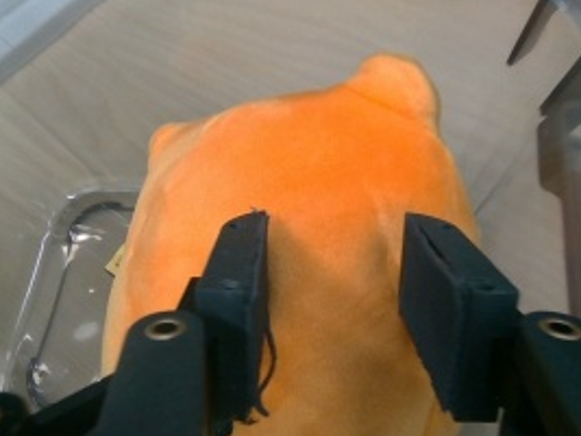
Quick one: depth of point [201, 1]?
approximately 293 mm

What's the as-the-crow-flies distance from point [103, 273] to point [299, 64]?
approximately 154 mm

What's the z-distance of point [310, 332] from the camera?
approximately 97 mm

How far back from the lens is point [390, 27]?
approximately 269 mm

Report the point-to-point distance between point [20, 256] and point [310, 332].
approximately 211 mm

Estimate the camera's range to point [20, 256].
approximately 249 mm

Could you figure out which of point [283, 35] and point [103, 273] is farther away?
point [283, 35]

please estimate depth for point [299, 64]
approximately 267 mm

